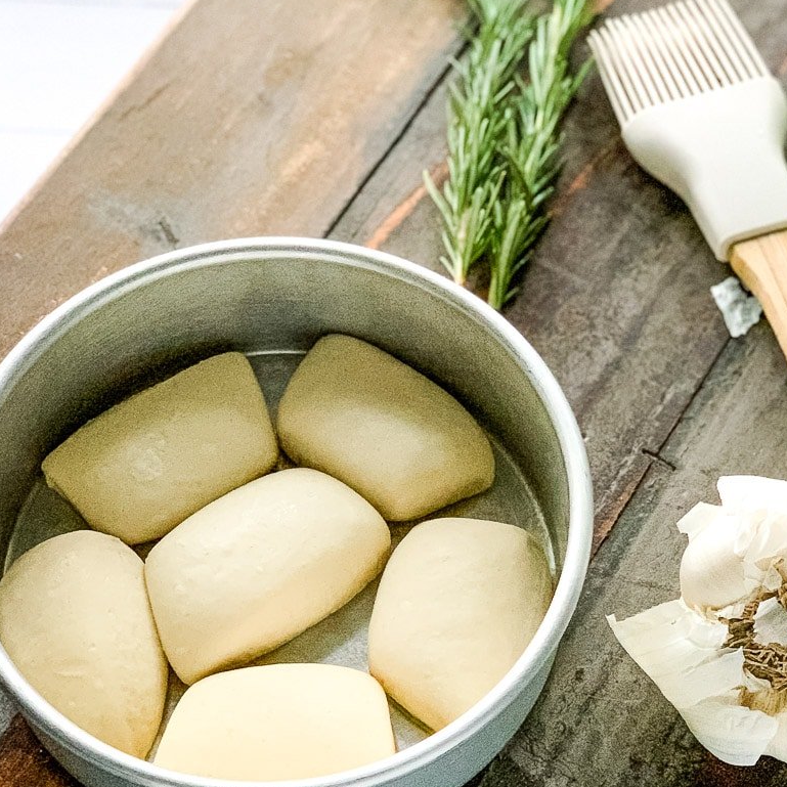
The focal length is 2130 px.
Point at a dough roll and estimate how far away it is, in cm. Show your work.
Location: (262, 567)
Edge pixels: (159, 628), (369, 506)
Span in the image = √((369 − 159)² + (628 − 506)²) = 243 px
Physical span ≈ 5.4 cm
Depth = focal length × physical span ÷ span in the image = 2130 × 5.4 ÷ 243 = 47.3 cm
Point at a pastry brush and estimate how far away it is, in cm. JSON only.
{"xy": [762, 239], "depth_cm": 52.4}
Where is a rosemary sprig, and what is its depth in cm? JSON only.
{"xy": [495, 63], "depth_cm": 54.0}
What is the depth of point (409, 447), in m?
0.487
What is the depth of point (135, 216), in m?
0.526
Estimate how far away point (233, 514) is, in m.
0.473
